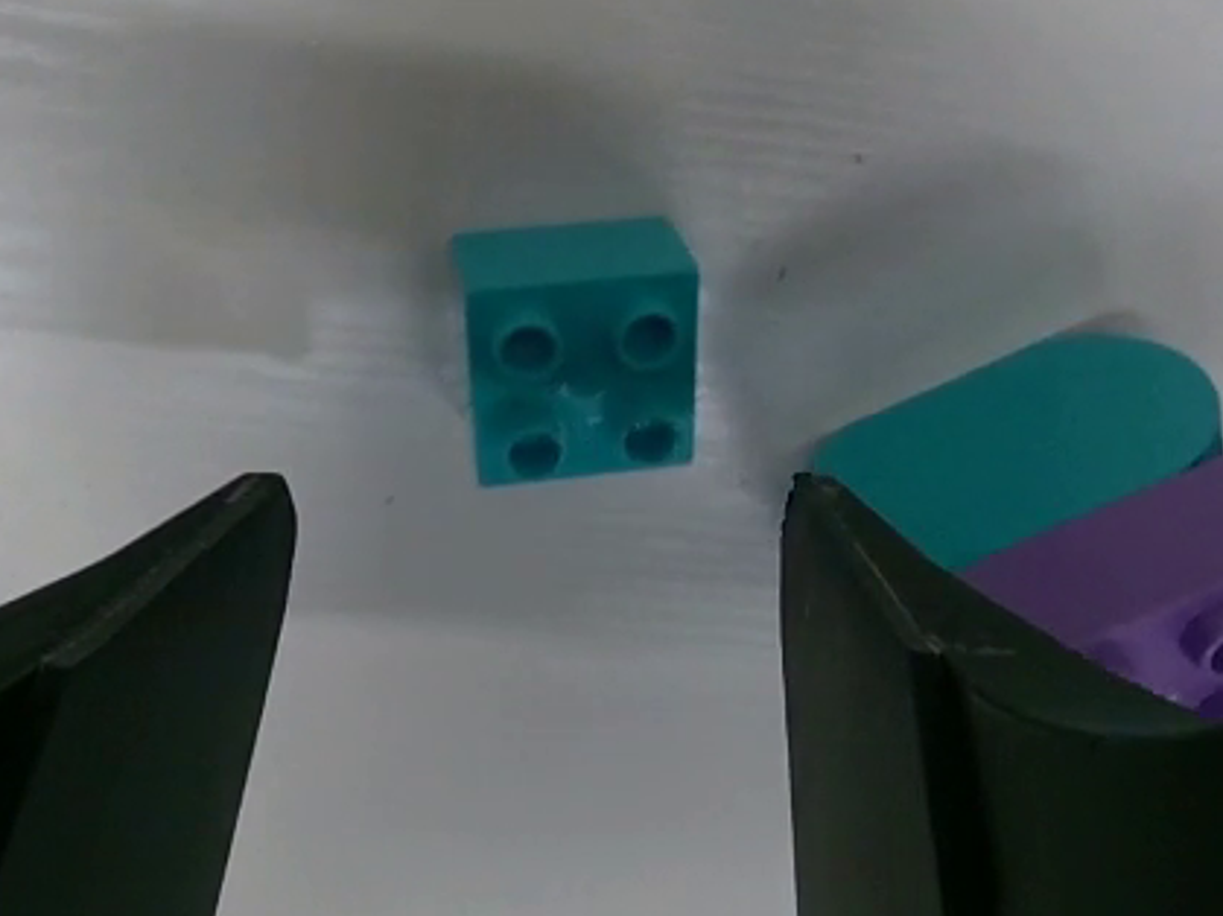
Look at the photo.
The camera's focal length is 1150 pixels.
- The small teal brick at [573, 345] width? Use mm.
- 31 millimeters
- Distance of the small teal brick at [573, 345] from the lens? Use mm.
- 154 millimeters
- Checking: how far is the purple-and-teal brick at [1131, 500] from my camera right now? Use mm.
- 152 millimeters
